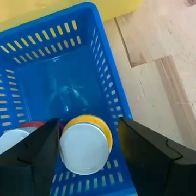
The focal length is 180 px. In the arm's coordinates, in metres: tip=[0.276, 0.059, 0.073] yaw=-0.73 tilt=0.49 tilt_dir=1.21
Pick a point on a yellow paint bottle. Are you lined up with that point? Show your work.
Yellow paint bottle: pixel (85, 147)
Where the gripper would land: (93, 126)
Error right in the image ≈ -0.003 m
Error up in the image ≈ -0.010 m
Image right, in the arm's axes = (cos(yaw), sin(yaw)) = (cos(-0.73), sin(-0.73)) = (0.745, -0.667)
Image up, in the arm's axes = (-sin(yaw), cos(yaw)) = (0.667, 0.745)
Move = error right · image right + error up · image up = -0.003 · (0.745, -0.667) + (-0.010) · (0.667, 0.745) = (-0.009, -0.005) m
Target = tip + move = (0.276, 0.059) + (-0.009, -0.005) = (0.267, 0.054) m
Distance to move = √((-0.009)² + (-0.005)²) = 0.010 m
Lined up (within 0.02 m)? 0.010 < 0.02, so yes
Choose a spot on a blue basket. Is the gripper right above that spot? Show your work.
Blue basket: pixel (12, 60)
Where the gripper would land: (93, 126)
Error right in the image ≈ -0.092 m
Error up in the image ≈ 0.064 m
Image right, in the arm's axes = (cos(yaw), sin(yaw)) = (cos(-0.73), sin(-0.73)) = (0.745, -0.667)
Image up, in the arm's axes = (-sin(yaw), cos(yaw)) = (0.667, 0.745)
Move = error right · image right + error up · image up = -0.092 · (0.745, -0.667) + 0.064 · (0.667, 0.745) = (-0.026, 0.109) m
Target = tip + move = (0.276, 0.059) + (-0.026, 0.109) = (0.250, 0.168) m
Distance to move = √((-0.026)² + 0.109²) = 0.112 m
Lined up (within 0.02 m)? 0.112 ≥ 0.02, so no
